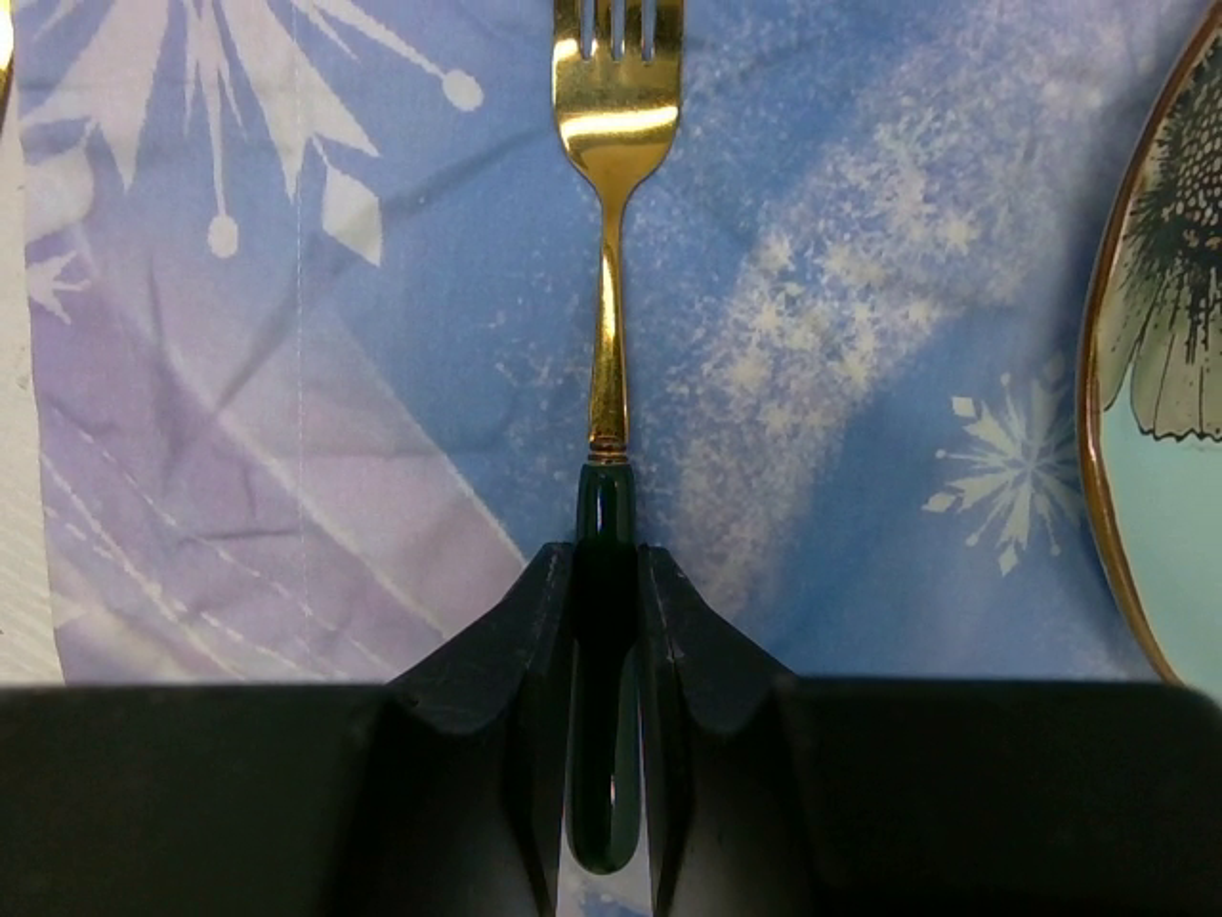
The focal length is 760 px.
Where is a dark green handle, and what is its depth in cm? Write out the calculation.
Position in the image: (604, 755)
Edge pixels: (604, 465), (604, 874)
Size in pixels = 874 − 465 = 409 px
Physical size ≈ 7.9 cm
Distance = focal length × physical size / size in pixels = 760 × 7.9 / 409 = 14.7 cm
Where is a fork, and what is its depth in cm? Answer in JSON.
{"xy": [617, 77], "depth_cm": 13.6}
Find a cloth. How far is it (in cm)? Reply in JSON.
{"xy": [312, 220], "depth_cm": 14.1}
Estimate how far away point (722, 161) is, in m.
0.140
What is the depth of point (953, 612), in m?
0.156
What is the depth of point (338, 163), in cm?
13.9
